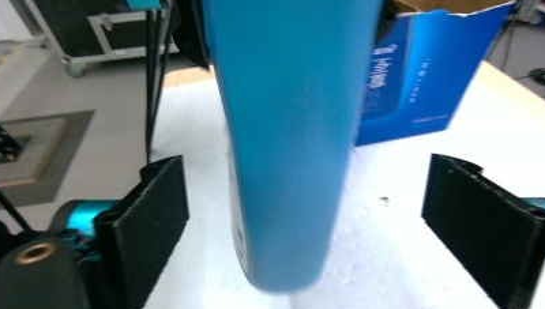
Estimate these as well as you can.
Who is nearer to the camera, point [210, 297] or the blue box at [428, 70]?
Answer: Measured from the camera, the closer of point [210, 297] and the blue box at [428, 70] is point [210, 297].
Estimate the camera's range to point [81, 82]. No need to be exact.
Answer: The camera is separated from point [81, 82] by 173 cm.
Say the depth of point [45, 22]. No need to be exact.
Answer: The estimated depth of point [45, 22] from the camera is 150 cm.
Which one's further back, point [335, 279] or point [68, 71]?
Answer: Between point [335, 279] and point [68, 71], the one lying at greater depth is point [68, 71].
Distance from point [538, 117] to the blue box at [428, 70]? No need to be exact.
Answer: Between the blue box at [428, 70] and point [538, 117], the distance is 22 cm.
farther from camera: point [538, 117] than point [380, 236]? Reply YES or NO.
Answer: YES
